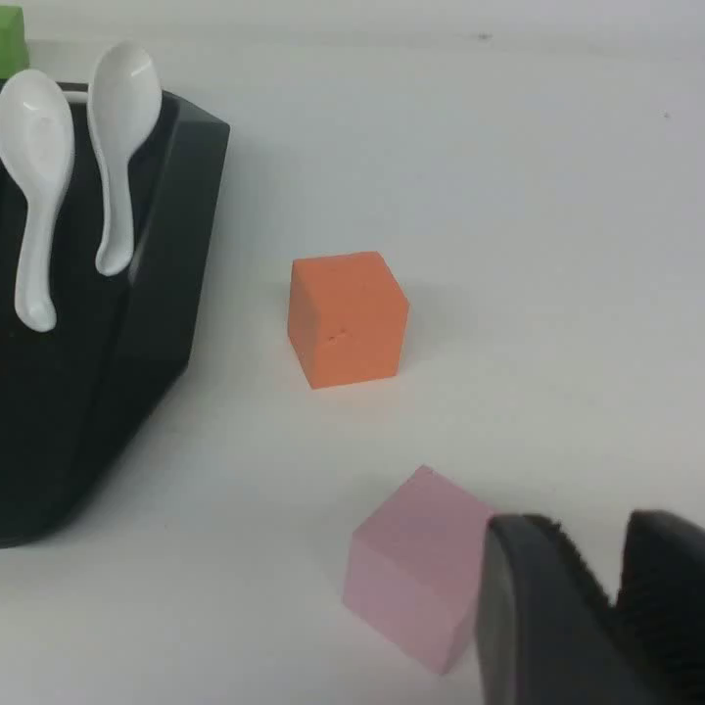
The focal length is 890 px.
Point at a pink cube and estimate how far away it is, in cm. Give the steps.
Position in the image: (416, 567)
Edge pixels: (382, 633), (470, 494)
Apparent span = √((470 - 382)² + (633 - 494)²) = 165 px
Actual span ≈ 4.8 cm
Distance = focal length · actual span / apparent span = 890 · 4.8 / 165 = 25.9 cm
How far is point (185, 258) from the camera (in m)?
0.372
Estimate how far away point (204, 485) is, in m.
0.307
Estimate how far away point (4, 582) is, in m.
0.279
